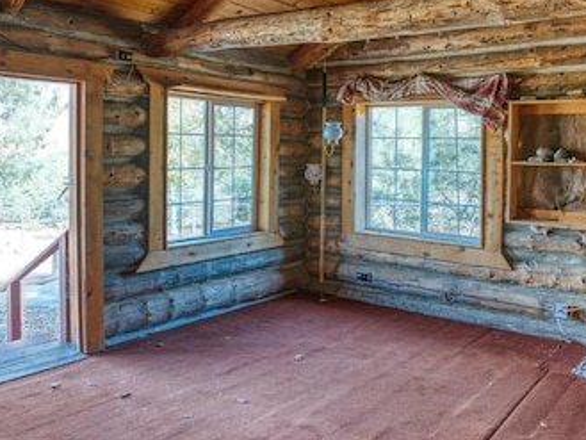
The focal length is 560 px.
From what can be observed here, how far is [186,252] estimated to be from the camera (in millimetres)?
5178

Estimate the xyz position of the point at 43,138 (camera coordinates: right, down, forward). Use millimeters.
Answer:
(-4558, -1508, 10028)

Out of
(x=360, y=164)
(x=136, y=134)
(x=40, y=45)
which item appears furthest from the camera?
(x=360, y=164)

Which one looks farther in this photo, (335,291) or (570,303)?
(335,291)

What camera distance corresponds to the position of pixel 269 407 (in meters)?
3.65

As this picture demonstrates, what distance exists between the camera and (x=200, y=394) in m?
3.79

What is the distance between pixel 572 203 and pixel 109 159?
401 centimetres

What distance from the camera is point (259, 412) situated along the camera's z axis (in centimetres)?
357

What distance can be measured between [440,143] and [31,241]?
709 cm

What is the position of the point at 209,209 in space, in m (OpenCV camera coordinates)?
(-0.84, -0.12, 5.55)

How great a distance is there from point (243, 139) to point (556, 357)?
3.48 m

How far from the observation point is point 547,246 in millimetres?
5100

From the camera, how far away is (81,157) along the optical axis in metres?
4.23

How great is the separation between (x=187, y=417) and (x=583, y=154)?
3.88m

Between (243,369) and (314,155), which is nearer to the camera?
(243,369)

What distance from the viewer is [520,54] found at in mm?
4920

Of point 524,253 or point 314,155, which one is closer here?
point 524,253

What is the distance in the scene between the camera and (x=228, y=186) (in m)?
5.76

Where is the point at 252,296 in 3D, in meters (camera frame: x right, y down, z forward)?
(-0.44, 0.79, 5.97)

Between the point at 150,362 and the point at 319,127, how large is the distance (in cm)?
325

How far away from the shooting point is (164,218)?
4.95 m

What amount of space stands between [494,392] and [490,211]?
191cm

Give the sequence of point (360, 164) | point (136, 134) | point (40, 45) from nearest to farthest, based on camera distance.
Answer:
point (40, 45) → point (136, 134) → point (360, 164)
